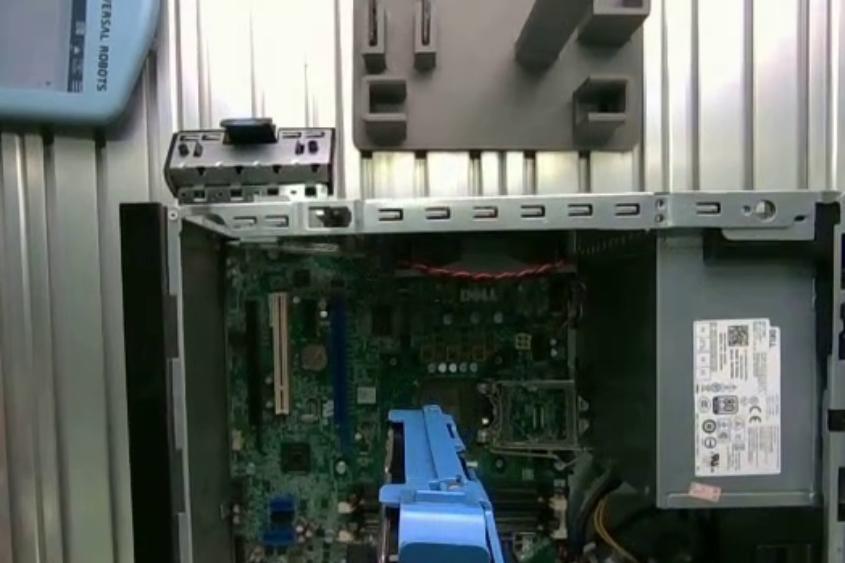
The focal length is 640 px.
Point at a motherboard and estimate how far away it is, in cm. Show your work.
Location: (344, 337)
Opposite edges: (230, 411), (580, 403)
Size in the image = √((580 − 230)² + (411 − 403)²) = 350 px
True size ≈ 24.6 cm
Distance from the camera = focal length × true size / size in the image = 640 × 24.6 / 350 = 45.0 cm
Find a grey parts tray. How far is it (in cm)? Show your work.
Location: (500, 39)
Opposite edges: (355, 42), (641, 42)
Size in the image = 641 − 355 = 286 px
True size ≈ 20.5 cm
Distance from the camera = focal length × true size / size in the image = 640 × 20.5 / 286 = 45.9 cm
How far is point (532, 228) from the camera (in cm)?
29.5
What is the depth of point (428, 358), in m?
0.450
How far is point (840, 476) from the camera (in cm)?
30.3
